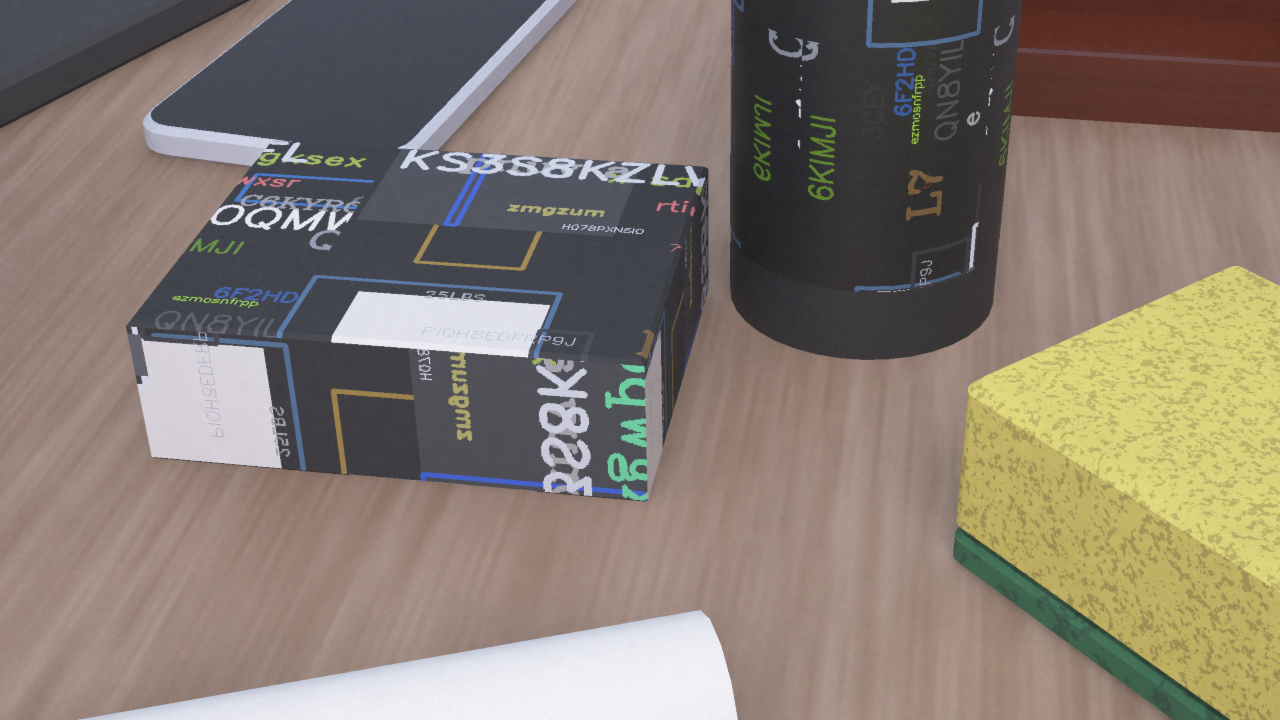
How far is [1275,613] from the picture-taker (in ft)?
0.79

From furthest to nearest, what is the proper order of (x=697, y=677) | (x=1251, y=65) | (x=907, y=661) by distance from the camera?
(x=1251, y=65)
(x=907, y=661)
(x=697, y=677)

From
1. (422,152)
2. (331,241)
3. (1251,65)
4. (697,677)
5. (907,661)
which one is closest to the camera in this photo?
(697,677)

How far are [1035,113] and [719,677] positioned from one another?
0.24 meters

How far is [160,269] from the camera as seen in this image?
1.269ft

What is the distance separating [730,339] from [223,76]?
0.17 m

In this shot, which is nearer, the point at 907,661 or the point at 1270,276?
the point at 907,661

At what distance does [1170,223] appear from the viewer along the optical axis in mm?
394

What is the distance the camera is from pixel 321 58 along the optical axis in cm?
45.9

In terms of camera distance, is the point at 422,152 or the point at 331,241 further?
the point at 422,152

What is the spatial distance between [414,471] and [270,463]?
2.6 cm

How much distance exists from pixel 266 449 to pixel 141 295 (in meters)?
0.07

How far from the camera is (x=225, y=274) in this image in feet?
1.07

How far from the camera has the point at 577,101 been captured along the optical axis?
45.4 cm

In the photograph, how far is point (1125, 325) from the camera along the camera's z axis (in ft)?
0.96

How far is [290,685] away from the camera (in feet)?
0.80

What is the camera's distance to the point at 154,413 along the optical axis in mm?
322

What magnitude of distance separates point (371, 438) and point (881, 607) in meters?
0.09

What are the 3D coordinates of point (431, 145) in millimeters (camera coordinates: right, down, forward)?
(-48, -49, 425)

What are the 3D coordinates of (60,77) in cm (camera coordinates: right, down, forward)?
(-14.4, -7.0, 45.8)

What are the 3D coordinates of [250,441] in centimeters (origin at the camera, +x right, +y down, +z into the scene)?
(-6.8, 1.4, 32.2)

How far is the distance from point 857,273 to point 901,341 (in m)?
0.02

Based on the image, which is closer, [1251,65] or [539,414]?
[539,414]
